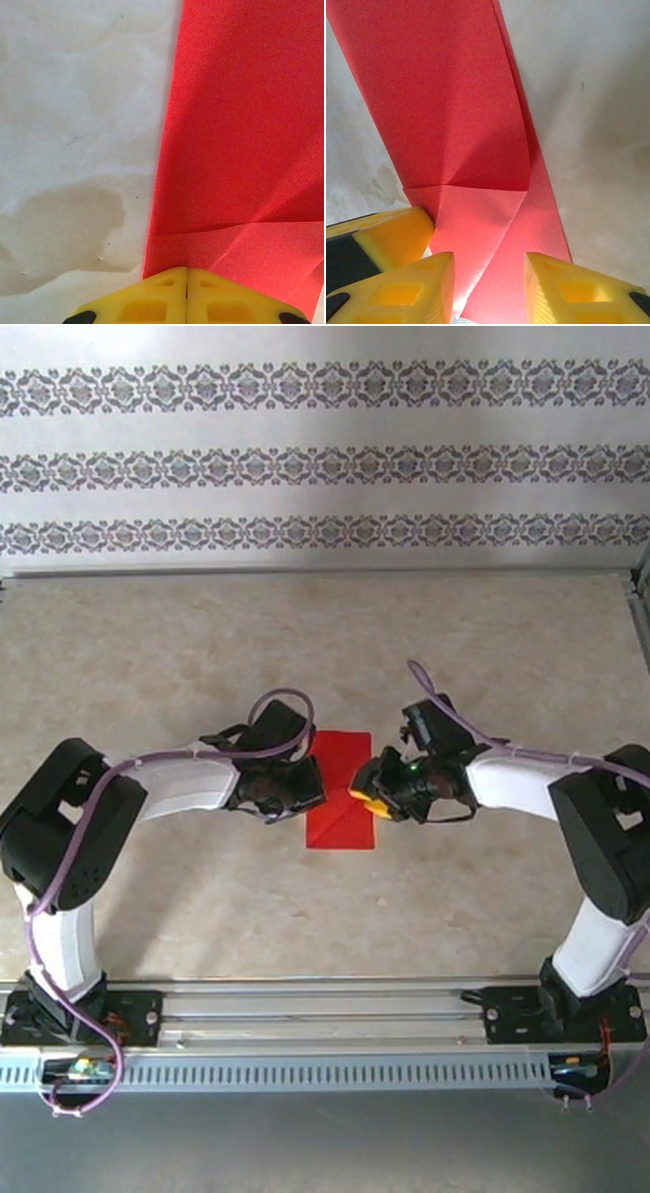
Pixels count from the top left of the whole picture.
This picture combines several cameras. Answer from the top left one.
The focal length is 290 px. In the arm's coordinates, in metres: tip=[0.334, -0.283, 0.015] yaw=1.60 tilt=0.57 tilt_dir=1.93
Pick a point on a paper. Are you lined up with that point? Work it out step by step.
Paper: at (270, 124)
Where the gripper would land: (185, 280)
Gap right in the image ≈ 0.031 m
Gap up in the image ≈ 0.050 m
Image right, in the arm's axes = (cos(yaw), sin(yaw)) = (cos(1.60), sin(1.60)) = (-0.029, 1.000)
Image up, in the arm's axes = (-sin(yaw), cos(yaw)) = (-1.000, -0.029)
Move = gap right · image right + gap up · image up = 0.031 · (-0.029, 1.000) + 0.050 · (-1.000, -0.029) = (-0.051, 0.030) m
New position = tip + move = (0.334, -0.283) + (-0.051, 0.030) = (0.283, -0.253) m
Distance to move = √((-0.051)² + 0.030²) = 0.059 m
Lined up (within 0.02 m)? 0.059 ≥ 0.02, so no
